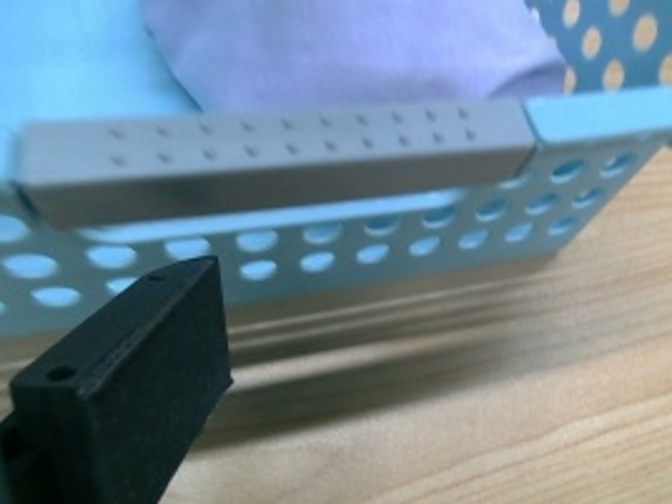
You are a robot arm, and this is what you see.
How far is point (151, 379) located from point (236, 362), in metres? around 0.081 m
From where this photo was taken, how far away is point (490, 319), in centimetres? around 16.6 cm
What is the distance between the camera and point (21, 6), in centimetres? around 21.1 cm
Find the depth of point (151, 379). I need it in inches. around 2.9 in
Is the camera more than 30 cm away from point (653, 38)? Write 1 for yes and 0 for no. 0
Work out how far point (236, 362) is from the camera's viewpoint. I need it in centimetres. around 15.3 cm
